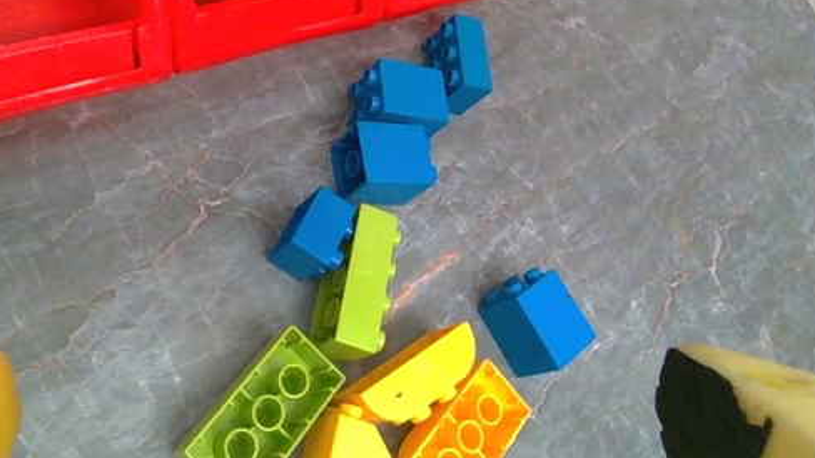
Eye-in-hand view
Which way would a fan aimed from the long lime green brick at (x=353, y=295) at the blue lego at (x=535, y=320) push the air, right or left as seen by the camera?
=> right
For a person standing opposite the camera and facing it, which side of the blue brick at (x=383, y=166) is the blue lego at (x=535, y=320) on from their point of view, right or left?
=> left
